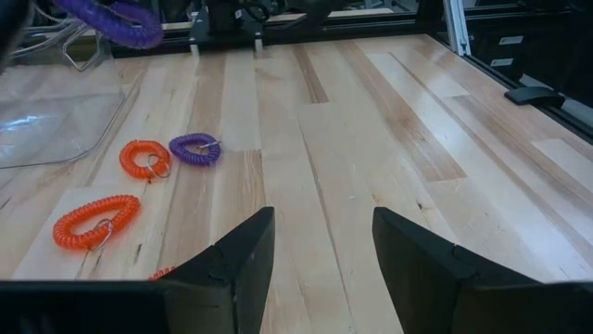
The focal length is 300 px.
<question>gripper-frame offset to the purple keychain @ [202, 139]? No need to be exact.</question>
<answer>11 cm to the left, then 2 cm down, then 20 cm forward</answer>
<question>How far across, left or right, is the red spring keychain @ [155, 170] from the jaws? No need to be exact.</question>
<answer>14 cm to the left</answer>
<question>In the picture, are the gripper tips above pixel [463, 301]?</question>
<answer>Yes</answer>
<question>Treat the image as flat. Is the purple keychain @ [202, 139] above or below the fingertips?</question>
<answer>Above</answer>
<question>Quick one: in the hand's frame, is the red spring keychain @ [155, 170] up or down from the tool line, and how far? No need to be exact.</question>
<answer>4 cm down</answer>
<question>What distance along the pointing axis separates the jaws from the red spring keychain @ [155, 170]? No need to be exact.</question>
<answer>Approx. 16 cm</answer>
